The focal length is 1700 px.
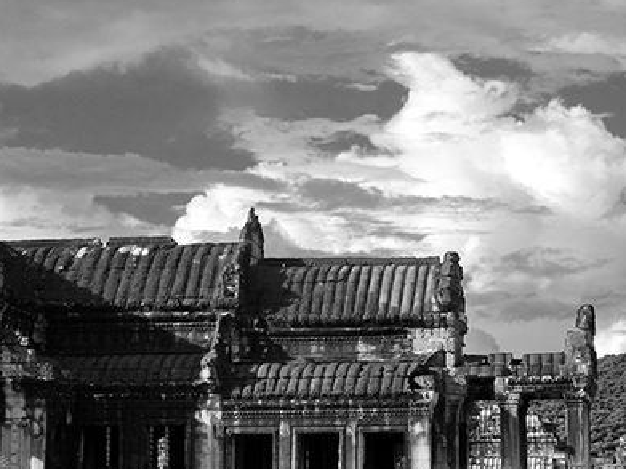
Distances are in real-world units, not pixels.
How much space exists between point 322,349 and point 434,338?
2696mm

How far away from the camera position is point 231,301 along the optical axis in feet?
129

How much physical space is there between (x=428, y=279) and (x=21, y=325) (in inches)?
372

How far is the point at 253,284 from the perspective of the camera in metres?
40.7

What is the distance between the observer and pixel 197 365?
3816 centimetres

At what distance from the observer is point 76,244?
139 feet

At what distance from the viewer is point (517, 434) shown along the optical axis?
3708cm

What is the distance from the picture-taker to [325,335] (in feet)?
130

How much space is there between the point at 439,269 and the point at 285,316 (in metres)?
3.74

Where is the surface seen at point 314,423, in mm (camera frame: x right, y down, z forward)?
(38, 4132, 37381)

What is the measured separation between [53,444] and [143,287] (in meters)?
4.49

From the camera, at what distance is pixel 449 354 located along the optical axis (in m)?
38.2

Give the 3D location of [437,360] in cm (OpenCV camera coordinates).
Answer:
(276, 280, 3771)

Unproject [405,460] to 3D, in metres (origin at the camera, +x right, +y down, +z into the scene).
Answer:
(2.03, 4.92, 37.23)

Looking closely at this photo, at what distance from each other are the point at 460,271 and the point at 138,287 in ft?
25.1

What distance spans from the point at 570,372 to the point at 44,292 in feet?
41.6

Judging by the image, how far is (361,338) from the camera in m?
39.4

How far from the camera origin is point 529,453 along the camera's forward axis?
3871 cm
